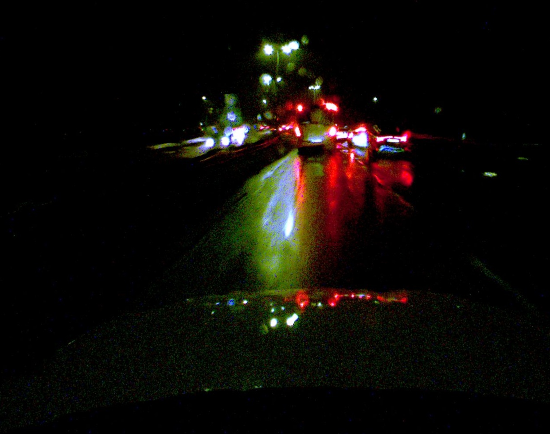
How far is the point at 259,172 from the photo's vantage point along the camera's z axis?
1503 centimetres

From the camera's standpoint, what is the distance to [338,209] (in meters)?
8.30

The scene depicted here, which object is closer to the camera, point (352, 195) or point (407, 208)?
point (407, 208)

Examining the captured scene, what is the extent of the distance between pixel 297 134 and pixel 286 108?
666 cm

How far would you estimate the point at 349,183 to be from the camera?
39.0 feet

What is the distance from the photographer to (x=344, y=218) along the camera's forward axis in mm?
7430

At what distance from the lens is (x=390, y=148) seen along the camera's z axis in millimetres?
20148

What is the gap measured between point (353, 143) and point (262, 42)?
58.4ft

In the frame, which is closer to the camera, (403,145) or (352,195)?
(352,195)

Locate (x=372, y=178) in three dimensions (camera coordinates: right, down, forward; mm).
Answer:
(2885, -1065, 12658)

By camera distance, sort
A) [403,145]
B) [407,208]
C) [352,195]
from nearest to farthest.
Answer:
1. [407,208]
2. [352,195]
3. [403,145]

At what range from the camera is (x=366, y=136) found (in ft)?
108

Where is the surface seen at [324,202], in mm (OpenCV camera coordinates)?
(1018, -271, 8936)

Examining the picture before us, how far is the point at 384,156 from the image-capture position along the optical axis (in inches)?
797

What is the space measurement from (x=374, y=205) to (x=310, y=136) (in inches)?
731

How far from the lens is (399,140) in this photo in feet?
65.9

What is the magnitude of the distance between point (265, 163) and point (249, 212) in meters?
11.3

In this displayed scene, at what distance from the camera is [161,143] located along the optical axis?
41190 millimetres

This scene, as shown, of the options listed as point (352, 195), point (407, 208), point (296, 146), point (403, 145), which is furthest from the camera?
point (296, 146)

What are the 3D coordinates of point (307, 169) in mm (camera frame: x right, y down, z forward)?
(2010, -2883, 26952)

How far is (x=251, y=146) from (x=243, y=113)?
3248 millimetres

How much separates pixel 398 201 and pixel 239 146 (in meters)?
12.0
